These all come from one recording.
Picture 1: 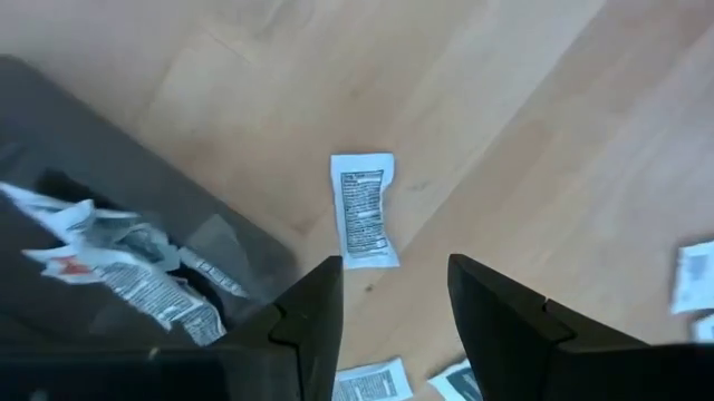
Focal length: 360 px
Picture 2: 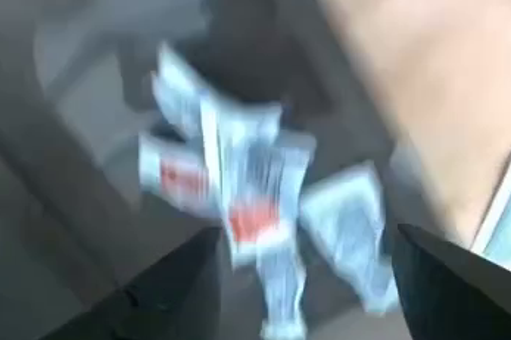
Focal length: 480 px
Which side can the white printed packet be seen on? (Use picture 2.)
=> Left
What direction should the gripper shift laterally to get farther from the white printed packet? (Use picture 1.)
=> Left
